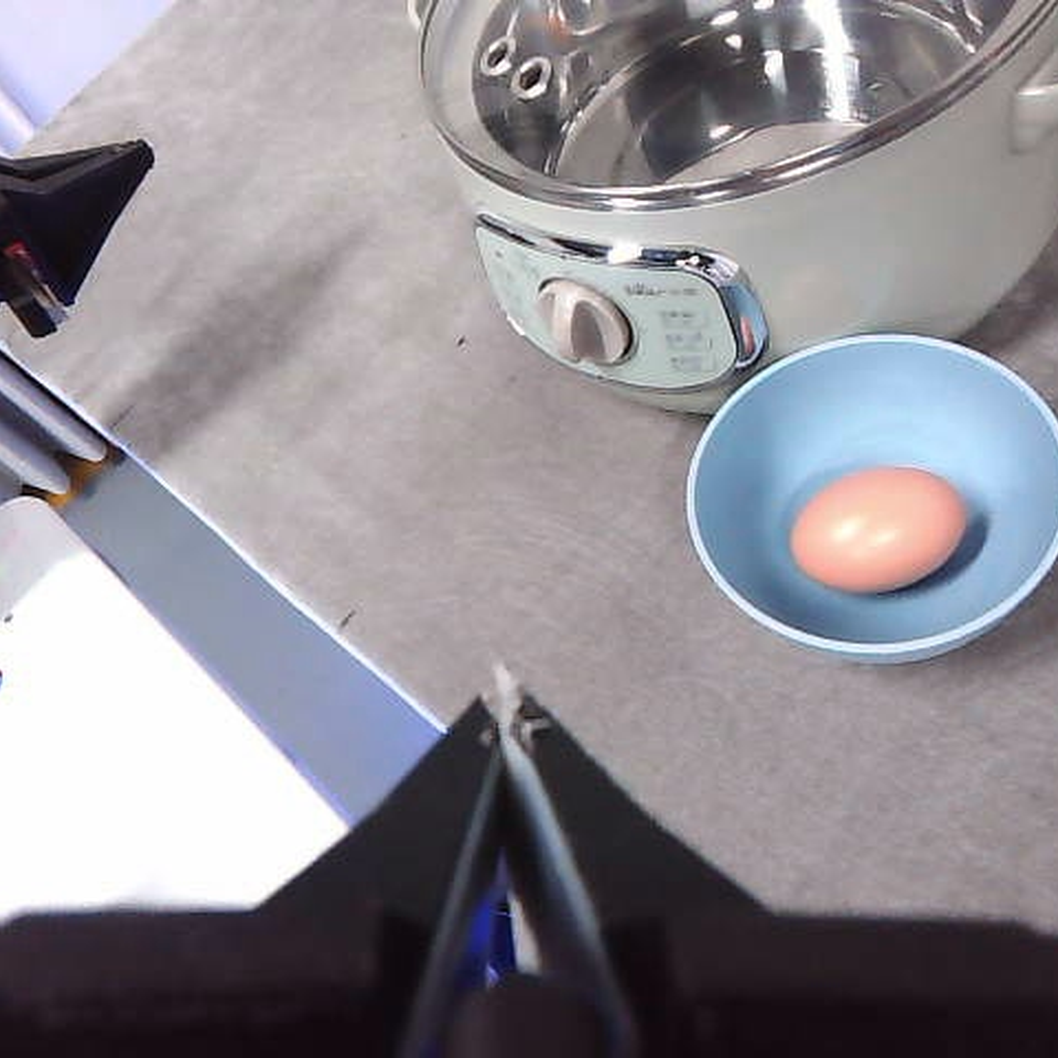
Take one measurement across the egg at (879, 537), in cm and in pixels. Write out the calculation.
Actual size ≈ 4.3 cm
Opposite edges: (879, 468), (879, 591)
Apparent size = 591 - 468 = 123 px
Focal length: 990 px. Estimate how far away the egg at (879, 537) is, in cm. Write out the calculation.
Depth = focal length · actual size / apparent size = 990 · 4.3 / 123 = 34.6 cm
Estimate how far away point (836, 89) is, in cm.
44.8
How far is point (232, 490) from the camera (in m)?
0.510
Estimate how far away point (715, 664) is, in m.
0.377
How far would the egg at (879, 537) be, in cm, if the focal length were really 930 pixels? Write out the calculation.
Depth = focal length · actual size / apparent size = 930 · 4.3 / 123 = 32.5 cm
